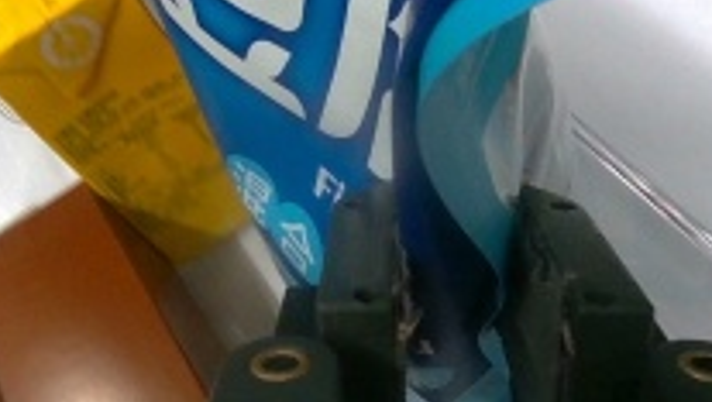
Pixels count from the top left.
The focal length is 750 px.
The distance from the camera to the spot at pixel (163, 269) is 23.5 centimeters.
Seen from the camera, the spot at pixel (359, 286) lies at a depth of 8.0 centimeters.
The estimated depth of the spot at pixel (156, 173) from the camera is 22.0 centimeters.
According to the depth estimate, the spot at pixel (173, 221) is 23.7 centimeters from the camera.
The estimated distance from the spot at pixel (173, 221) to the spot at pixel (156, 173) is 2.3 centimeters.
